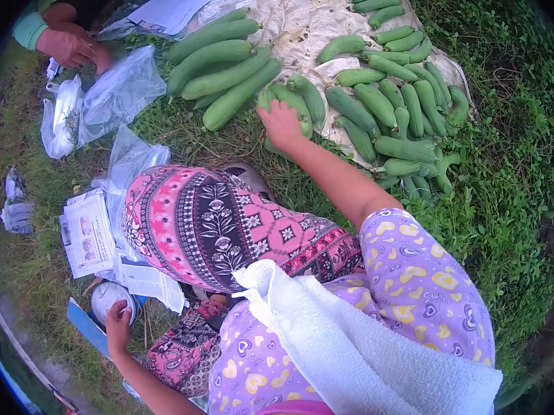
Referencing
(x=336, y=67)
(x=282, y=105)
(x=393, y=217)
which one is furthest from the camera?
(x=336, y=67)

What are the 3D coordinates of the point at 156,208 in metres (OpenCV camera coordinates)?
(-0.114, 0.000, 0.177)

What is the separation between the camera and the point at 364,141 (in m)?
0.55

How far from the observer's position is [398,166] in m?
0.51

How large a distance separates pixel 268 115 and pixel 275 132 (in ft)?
0.16

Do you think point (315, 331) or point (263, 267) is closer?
point (315, 331)

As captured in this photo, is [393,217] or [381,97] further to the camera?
[381,97]

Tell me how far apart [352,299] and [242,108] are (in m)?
0.57

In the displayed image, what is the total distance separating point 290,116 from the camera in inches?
17.31

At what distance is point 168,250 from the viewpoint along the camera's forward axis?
185 mm

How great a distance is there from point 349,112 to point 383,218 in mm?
370

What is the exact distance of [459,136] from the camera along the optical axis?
529 mm

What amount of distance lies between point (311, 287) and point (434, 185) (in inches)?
29.02

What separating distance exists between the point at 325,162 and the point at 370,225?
15.7cm

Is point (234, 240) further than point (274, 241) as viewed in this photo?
No

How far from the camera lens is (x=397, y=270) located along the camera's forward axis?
17.2cm

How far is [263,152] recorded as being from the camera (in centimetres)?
60.7

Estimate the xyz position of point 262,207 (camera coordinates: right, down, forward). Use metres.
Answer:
(-0.018, 0.000, 0.263)

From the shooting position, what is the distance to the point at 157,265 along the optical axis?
0.19 meters

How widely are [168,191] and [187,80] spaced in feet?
1.47

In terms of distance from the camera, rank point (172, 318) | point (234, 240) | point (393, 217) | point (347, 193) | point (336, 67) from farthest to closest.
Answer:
point (172, 318)
point (336, 67)
point (347, 193)
point (393, 217)
point (234, 240)

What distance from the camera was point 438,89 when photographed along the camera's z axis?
45.2 cm

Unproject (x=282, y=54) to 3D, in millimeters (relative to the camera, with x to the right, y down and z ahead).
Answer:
(11, -452, 507)
